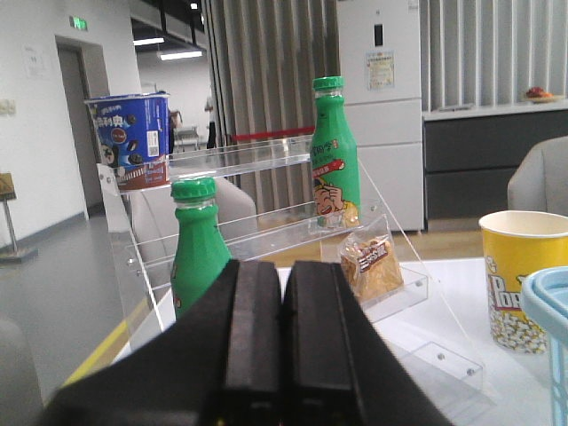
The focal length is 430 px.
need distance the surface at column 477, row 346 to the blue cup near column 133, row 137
I get 550 mm.
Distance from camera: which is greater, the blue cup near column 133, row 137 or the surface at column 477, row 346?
It would be the surface at column 477, row 346.
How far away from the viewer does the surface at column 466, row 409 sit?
About 515 mm.
